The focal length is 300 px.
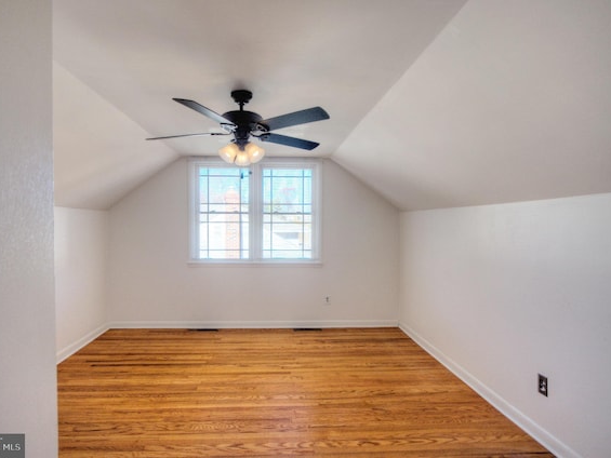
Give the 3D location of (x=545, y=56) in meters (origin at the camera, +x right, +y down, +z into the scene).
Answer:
(0.98, -0.70, 1.25)

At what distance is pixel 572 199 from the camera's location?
1.88 m

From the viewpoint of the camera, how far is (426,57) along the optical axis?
1631 mm

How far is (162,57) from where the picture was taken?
167 cm

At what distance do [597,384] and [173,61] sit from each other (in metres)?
3.03

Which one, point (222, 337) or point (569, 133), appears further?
point (222, 337)

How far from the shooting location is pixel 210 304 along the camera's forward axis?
413cm

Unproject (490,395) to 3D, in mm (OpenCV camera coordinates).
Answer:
(1517, 1375, 2513)

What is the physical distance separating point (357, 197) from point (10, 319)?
3947 millimetres

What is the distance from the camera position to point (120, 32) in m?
1.46

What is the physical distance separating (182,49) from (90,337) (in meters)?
3.67

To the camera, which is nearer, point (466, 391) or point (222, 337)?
point (466, 391)

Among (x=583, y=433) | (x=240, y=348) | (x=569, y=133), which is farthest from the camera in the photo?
(x=240, y=348)

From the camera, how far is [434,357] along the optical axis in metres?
3.37

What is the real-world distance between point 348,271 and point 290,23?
3.35 meters

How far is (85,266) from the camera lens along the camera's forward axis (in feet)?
11.7

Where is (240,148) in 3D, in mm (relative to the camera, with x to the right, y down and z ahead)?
(-463, -570, 2105)

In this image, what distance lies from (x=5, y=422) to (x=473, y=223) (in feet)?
10.3

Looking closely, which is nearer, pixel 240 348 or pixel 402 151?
pixel 402 151

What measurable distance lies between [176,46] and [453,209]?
9.17 feet

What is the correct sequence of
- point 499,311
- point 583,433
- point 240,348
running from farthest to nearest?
point 240,348 > point 499,311 > point 583,433

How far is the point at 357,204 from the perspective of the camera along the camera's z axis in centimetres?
430

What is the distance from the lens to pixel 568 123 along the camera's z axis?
1.44 m
